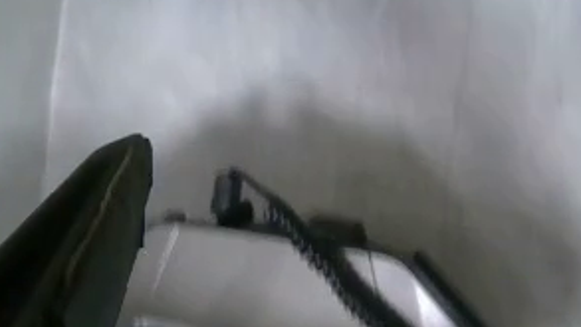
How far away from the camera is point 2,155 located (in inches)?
34.91

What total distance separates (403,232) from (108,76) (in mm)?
435

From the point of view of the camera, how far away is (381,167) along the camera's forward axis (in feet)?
2.39

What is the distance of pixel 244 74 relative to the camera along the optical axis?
2.601ft

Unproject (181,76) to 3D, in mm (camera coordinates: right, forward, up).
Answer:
(-134, 826, 109)

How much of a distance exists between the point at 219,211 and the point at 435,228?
0.25 m

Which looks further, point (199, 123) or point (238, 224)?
point (199, 123)

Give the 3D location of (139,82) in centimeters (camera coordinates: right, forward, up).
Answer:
(-19.0, 85.1, 10.4)

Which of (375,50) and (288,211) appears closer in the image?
(288,211)

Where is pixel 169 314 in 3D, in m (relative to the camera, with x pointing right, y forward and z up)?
(-0.106, 0.588, -0.134)

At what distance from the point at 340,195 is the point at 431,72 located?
17.5cm

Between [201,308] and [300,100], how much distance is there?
29.0cm

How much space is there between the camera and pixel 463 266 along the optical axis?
69.6cm

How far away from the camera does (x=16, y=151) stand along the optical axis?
0.90 metres

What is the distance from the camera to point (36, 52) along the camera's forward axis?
0.90 meters

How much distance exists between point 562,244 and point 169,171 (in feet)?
1.57

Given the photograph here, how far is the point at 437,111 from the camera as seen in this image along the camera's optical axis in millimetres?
698

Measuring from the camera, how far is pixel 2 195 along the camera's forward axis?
898mm

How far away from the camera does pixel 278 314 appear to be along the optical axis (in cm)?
54.2
